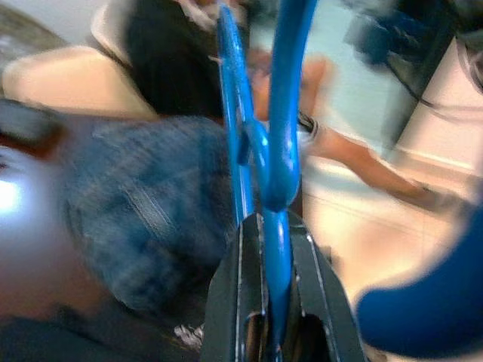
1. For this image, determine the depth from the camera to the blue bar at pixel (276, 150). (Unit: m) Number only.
0.070
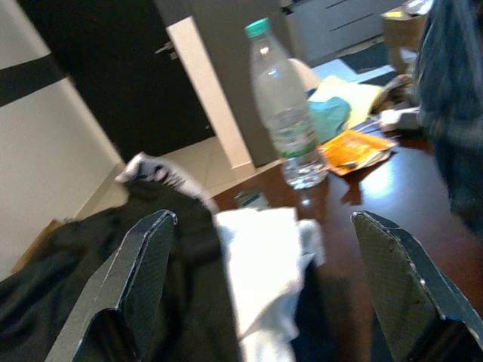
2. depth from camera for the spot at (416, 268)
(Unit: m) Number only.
0.073
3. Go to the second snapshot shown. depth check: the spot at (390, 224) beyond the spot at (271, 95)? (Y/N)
N
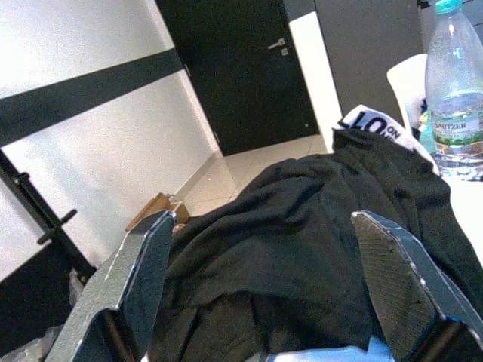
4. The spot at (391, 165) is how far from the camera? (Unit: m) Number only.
0.267
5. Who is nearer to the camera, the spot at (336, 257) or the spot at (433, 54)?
spot at (336, 257)
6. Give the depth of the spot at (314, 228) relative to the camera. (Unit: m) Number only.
0.229
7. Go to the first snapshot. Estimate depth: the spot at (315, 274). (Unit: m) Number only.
0.073
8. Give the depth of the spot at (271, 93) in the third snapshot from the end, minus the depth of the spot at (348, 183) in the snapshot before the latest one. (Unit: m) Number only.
-0.418
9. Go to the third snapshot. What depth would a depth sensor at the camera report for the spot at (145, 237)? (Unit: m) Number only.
0.084
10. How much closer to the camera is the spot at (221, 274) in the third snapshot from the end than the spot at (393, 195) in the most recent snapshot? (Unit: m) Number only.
0.164
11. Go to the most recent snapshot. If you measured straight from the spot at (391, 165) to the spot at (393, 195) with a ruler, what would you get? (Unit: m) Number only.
0.037
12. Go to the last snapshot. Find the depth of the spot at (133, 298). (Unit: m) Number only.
0.071
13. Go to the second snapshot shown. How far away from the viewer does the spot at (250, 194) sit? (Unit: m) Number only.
0.565
